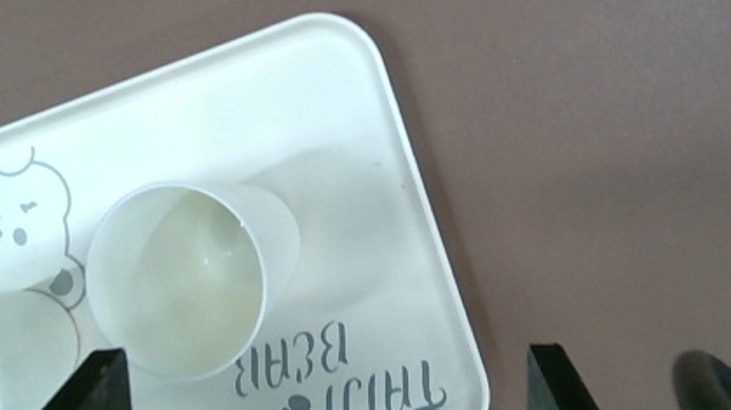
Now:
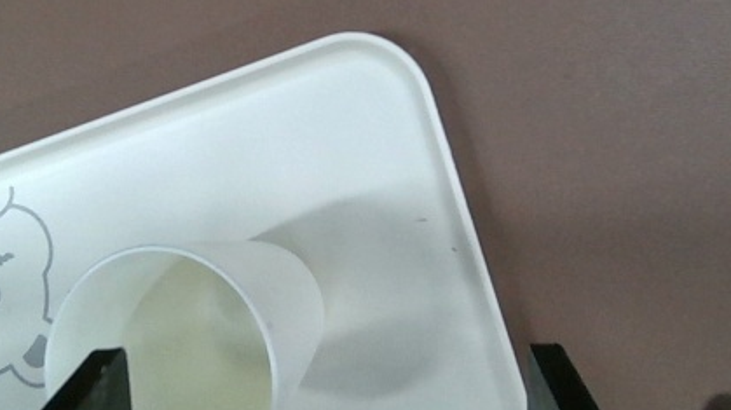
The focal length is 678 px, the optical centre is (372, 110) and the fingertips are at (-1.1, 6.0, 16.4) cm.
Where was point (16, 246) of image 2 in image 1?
[38, 196]
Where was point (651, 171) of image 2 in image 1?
[558, 122]
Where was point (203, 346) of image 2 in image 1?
[202, 267]
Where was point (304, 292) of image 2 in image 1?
[284, 224]
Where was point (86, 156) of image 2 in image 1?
[95, 119]
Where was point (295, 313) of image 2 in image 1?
[277, 236]
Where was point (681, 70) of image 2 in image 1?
[580, 40]
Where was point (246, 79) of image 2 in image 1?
[229, 53]
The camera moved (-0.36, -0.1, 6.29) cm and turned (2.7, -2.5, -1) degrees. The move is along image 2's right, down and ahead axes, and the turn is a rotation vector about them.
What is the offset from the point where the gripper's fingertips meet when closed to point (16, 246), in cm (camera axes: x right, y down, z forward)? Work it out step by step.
In image 1: (38, 196)
Lens distortion: small
With the camera's turn undone = (38, 196) rotated by (-2.7, 2.5, 1) degrees = (70, 221)
Parallax in x = 70 - 16 = 54 px
Pixels from centre = 70 - 372 = -302 px
Depth = (focal length · move right - pixels from centre · move ahead) / parallax = (678 · (-0.36) - (-302) · 6.29) / 54 = (-244.08 - (-1899.58)) / 54 = 1655.5 / 54 = 30.7 cm
Right of the camera ≈ -16.3 cm
Down from the camera ≈ 6.2 cm
Offset = (right, down, depth) - fingertips = (-16.3, 6.2, 30.7) - (-1.1, 6.0, 16.4) = (-15.2, 0.2, 14.3) cm
Would the fingertips close on that exact spot? no
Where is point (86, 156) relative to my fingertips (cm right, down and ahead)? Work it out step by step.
In image 1: (95, 119)
Lens distortion: small
With the camera's turn undone = (95, 119) rotated by (-2.7, 2.5, 1) degrees = (128, 146)
Parallax in x = 128 - 86 = 42 px
Pixels from centre = 128 - 372 = -244 px
Depth = (focal length · move right - pixels from centre · move ahead) / parallax = (678 · (-0.36) - (-244) · 6.29) / 42 = (-244.08 - (-1534.76)) / 42 = 1290.68 / 42 = 30.7 cm
Right of the camera ≈ -13.1 cm
Down from the camera ≈ 2.1 cm
Offset = (right, down, depth) - fingertips = (-13.1, 2.1, 30.7) - (-1.1, 6.0, 16.4) = (-12.0, -3.9, 14.3) cm
Would the fingertips close on that exact spot? no
